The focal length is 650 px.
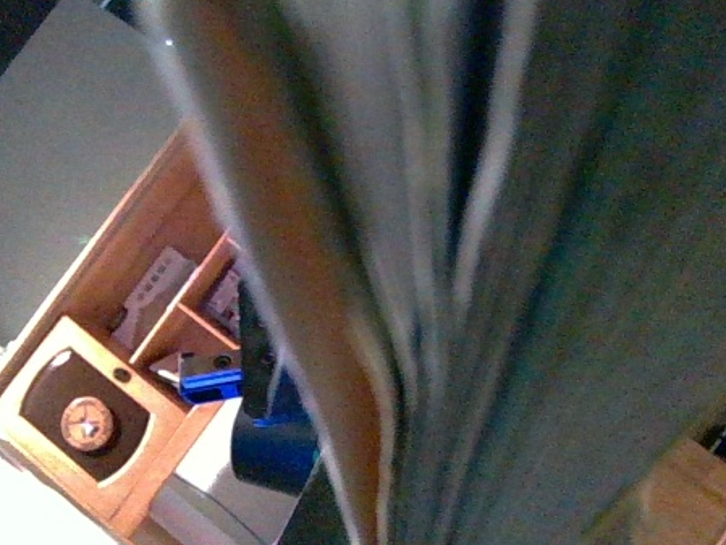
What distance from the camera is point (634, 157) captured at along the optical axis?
67mm

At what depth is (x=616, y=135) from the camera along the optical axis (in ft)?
0.217

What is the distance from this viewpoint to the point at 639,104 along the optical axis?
66mm

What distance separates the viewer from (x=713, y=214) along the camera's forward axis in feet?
0.228

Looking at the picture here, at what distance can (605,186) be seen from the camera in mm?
67

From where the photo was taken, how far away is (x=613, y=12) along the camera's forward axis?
6.4cm

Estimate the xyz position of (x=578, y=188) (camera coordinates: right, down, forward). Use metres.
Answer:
(0.022, -0.008, 0.066)

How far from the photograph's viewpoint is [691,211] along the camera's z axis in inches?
2.72

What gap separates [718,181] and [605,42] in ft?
0.062

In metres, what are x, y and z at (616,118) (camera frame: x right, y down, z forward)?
(0.025, -0.015, 0.066)

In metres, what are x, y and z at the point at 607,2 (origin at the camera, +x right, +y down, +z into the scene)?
(0.023, -0.026, 0.064)

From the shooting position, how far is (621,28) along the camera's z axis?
6.5 cm

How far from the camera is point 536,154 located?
0.065 meters
